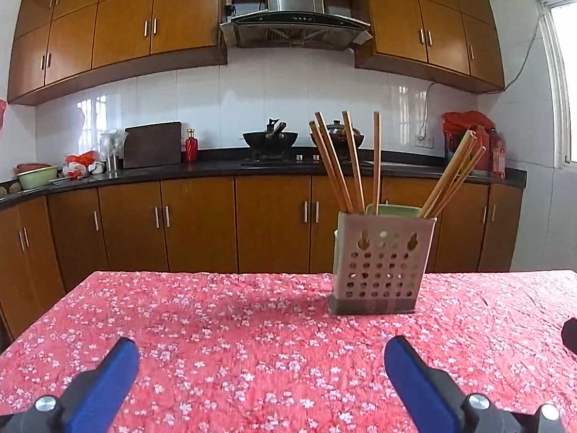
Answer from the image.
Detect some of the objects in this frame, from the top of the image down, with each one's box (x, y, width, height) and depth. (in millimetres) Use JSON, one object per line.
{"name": "wooden cabinet", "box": [235, 176, 76, 97], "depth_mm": 1444}
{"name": "wooden cabinet", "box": [161, 177, 77, 96], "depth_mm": 1450}
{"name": "wooden cabinet", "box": [99, 182, 70, 89], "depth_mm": 1424}
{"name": "wooden cabinet", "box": [479, 184, 44, 88], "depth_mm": 1419}
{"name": "wooden cabinet", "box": [48, 188, 61, 104], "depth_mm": 1418}

